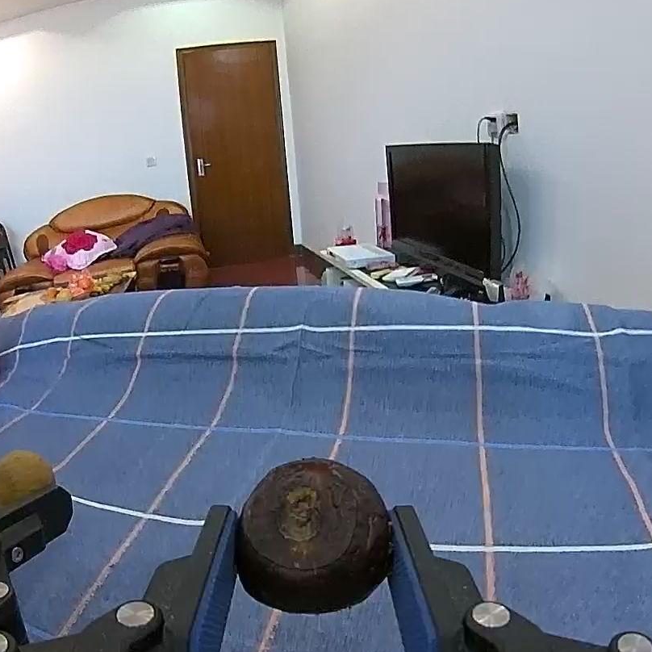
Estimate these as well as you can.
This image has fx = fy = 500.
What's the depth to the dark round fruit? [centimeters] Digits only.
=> 10.5
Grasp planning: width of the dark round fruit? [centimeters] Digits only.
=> 3.5
